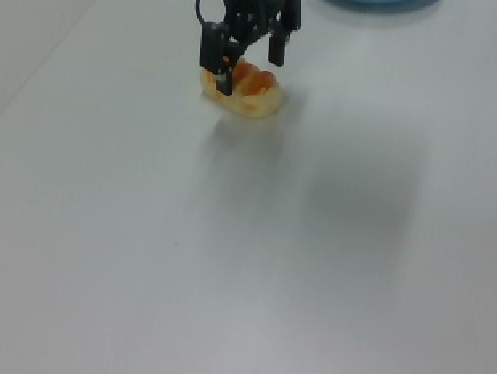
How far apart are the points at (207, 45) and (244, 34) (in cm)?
4.7
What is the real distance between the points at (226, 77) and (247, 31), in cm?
6.4
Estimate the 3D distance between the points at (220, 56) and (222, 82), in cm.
4.6
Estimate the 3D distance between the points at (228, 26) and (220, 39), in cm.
2.2
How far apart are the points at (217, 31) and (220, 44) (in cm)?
1.6
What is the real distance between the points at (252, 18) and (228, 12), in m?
0.032
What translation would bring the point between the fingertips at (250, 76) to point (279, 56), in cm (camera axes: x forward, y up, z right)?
0.8, 2.4, 3.7
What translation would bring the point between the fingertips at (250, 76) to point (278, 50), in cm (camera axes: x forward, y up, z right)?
0.5, 3.2, 3.4
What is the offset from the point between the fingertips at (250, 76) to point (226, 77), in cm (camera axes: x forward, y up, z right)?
-4.6, -0.3, -3.3
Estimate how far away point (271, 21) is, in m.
1.151
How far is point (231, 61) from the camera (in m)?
1.147
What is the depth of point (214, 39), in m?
1.113
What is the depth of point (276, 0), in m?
1.107
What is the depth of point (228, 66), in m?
1.148
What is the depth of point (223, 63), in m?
1.147
